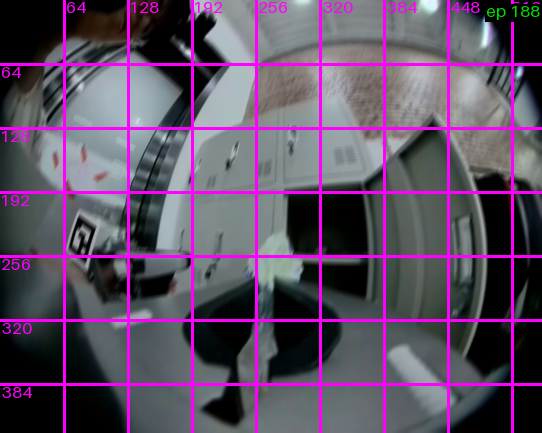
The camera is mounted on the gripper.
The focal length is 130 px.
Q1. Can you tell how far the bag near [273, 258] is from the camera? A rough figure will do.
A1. 4 in

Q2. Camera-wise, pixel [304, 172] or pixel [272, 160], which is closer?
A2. pixel [304, 172]

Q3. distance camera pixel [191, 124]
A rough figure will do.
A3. 27 in

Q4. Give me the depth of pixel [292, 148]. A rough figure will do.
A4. 17 in

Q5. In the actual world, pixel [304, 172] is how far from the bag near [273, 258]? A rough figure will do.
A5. 14 in

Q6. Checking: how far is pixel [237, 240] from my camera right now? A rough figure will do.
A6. 17 in

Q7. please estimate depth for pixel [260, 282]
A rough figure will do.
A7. 4 in

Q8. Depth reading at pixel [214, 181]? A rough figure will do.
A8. 23 in

